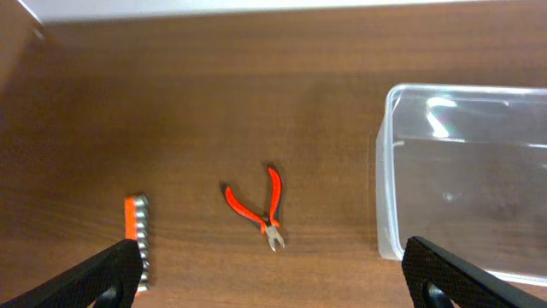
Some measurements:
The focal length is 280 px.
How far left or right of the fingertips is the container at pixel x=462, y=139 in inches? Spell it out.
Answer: right ten inches
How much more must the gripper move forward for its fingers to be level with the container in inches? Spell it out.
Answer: eleven inches
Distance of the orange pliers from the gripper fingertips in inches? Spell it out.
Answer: ten inches
